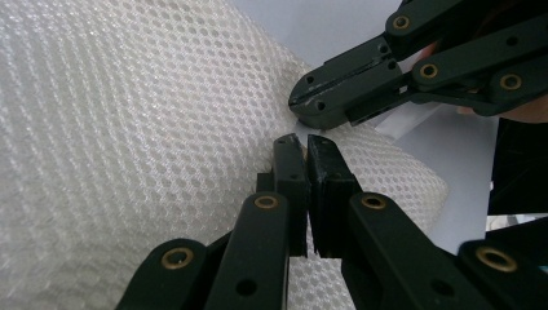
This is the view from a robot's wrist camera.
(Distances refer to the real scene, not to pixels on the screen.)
> Distance between the spot at (129,145) and the spot at (295,178) please
0.056 metres
> Which is more close to camera, the spot at (197,185) or the spot at (409,124)?
the spot at (197,185)
> Give me the depth of the spot at (129,145).
0.092 metres
> Along the viewing direction, how far away is the spot at (295,178)?
0.076 metres
> Is the spot at (357,41) more in the foreground than the spot at (114,252)?
no
